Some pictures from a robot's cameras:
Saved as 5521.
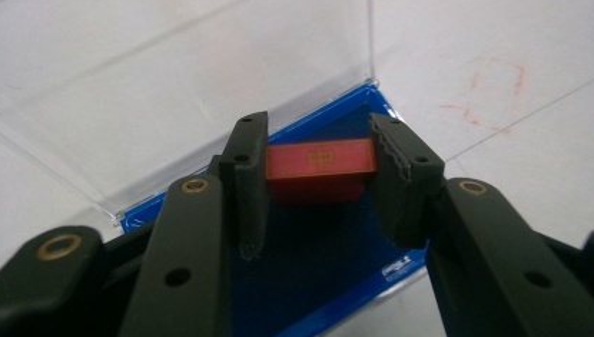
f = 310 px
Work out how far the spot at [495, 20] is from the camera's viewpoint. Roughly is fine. Around 18 cm
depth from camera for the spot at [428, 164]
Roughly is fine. Around 8 cm
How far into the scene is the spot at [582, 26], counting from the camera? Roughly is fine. Around 18 cm
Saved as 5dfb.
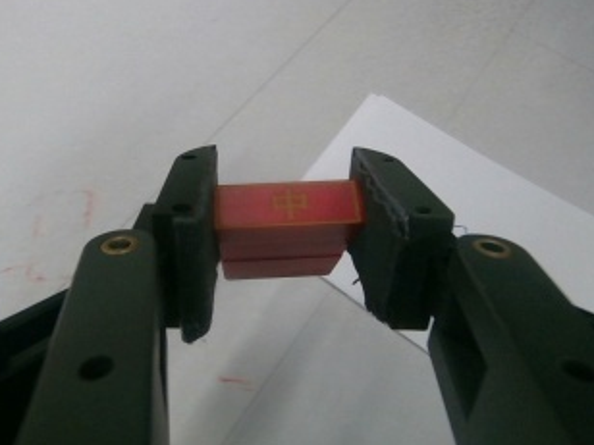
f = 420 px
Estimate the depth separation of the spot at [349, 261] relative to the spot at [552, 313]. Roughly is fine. Around 13 cm
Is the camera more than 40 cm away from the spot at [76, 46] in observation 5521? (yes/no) No
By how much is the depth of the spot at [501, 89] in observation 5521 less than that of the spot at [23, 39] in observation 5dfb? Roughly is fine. 6 cm
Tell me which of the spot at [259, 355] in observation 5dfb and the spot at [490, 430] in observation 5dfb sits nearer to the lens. The spot at [490, 430] in observation 5dfb
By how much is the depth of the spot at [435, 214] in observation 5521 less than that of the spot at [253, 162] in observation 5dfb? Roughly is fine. 13 cm
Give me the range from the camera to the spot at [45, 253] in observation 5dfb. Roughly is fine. Around 18 cm
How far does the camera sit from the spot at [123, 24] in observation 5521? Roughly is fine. Around 19 cm
